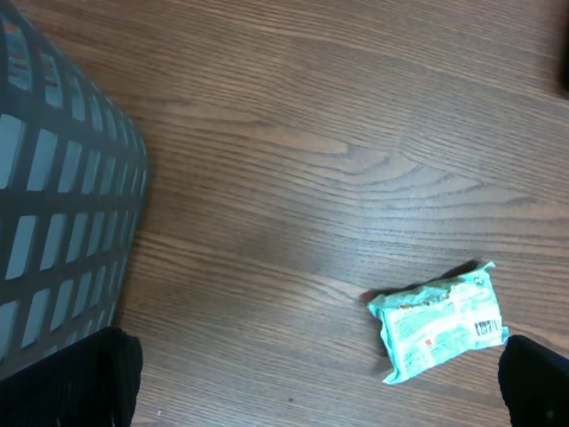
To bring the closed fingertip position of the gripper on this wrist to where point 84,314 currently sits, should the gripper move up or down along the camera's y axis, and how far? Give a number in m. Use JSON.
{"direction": "down", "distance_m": 0.029}

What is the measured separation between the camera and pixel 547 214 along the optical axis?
344mm

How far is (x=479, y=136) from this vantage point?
1.136 feet

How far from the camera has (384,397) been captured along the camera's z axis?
349 millimetres

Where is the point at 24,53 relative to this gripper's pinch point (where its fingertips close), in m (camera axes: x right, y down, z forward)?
(-0.104, -0.093, 0.056)

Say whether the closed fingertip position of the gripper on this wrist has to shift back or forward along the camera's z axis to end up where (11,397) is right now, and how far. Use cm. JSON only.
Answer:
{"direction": "back", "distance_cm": 3.0}

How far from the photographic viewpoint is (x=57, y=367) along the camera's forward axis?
7.5 centimetres

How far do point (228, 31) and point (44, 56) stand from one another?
0.215m

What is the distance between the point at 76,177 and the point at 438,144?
0.291 meters

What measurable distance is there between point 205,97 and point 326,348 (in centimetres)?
25.2

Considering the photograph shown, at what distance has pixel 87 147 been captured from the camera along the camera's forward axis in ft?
0.669

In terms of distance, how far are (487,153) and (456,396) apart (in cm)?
23.1

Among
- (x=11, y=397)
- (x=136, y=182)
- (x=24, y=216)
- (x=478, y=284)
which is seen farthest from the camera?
(x=478, y=284)

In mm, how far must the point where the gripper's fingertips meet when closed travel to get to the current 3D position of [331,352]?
274

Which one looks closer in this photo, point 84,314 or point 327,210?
point 84,314

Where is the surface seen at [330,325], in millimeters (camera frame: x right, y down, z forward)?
(42, 103, 350)

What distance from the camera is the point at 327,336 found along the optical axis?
35.0cm

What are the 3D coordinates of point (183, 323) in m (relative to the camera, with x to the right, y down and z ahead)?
(-0.090, 0.099, 0.355)

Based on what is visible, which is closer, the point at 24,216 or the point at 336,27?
the point at 24,216

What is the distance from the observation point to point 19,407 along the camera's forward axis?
6.5cm

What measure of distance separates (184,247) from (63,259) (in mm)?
152

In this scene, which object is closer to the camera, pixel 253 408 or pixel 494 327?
pixel 494 327

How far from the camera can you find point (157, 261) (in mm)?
355

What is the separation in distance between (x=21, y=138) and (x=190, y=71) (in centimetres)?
22.6

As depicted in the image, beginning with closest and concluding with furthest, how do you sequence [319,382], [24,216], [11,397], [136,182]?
[11,397], [24,216], [136,182], [319,382]

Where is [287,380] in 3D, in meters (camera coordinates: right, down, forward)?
(0.003, 0.152, 0.351)

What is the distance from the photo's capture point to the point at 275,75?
0.352 m
